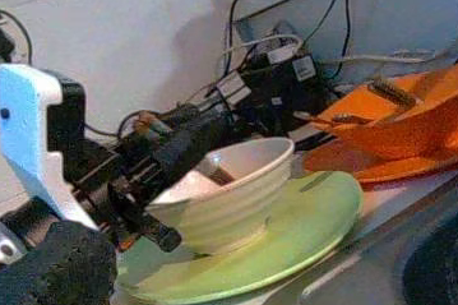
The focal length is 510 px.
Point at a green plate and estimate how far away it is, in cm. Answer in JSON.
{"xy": [318, 208], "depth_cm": 43.3}
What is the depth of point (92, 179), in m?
0.308
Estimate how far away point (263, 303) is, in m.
0.342
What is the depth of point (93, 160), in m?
0.312
